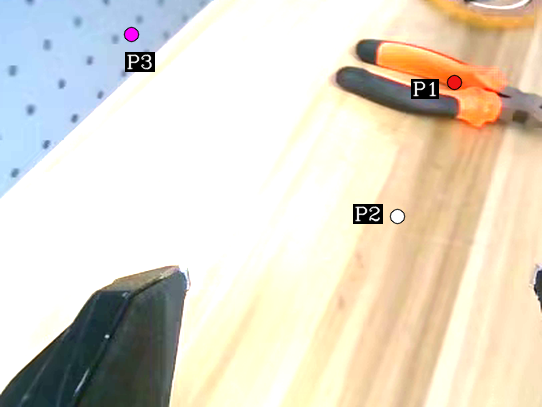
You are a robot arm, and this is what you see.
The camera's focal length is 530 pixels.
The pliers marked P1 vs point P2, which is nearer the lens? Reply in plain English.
The nearer one is point P2.
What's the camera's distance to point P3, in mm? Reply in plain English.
It's roughly 343 mm from the lens.
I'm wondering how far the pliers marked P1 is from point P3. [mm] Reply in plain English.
About 210 mm, straight-line.
